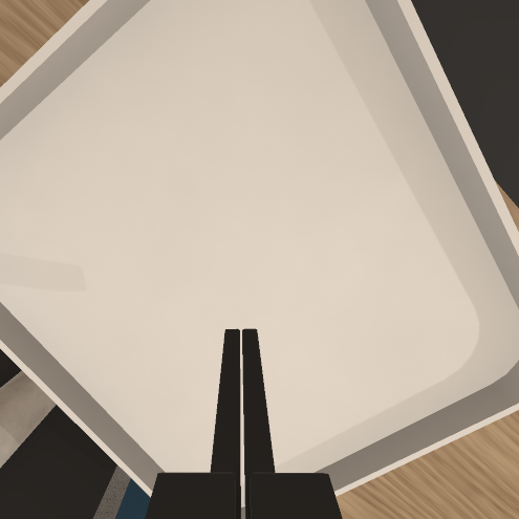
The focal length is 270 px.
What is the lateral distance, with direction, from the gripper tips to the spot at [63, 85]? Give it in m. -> About 0.098 m left.
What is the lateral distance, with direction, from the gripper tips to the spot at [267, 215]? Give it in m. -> About 0.016 m right.
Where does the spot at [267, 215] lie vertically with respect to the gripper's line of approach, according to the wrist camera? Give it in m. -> A correction of 0.057 m up.
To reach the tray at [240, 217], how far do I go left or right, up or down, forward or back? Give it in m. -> That's 0.000 m left, 0.056 m up and 0.047 m forward.
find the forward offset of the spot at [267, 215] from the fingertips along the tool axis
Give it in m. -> 0.046 m in the pointing direction.
